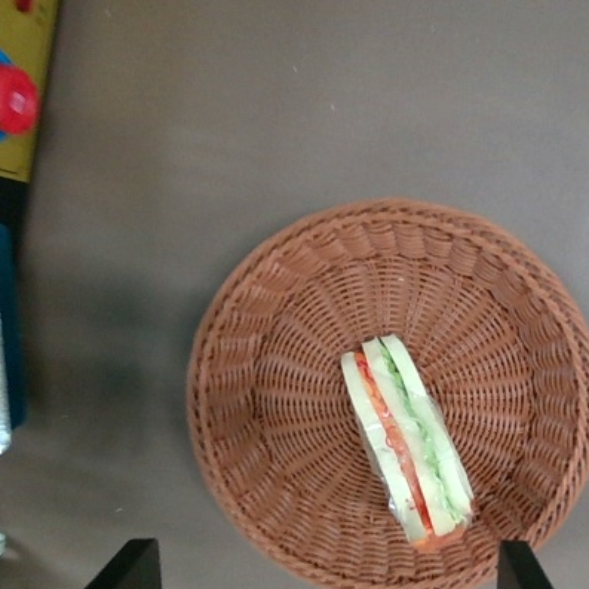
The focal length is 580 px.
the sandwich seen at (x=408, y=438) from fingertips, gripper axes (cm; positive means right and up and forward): [+3, -3, +21]
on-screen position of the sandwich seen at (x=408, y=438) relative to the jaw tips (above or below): above
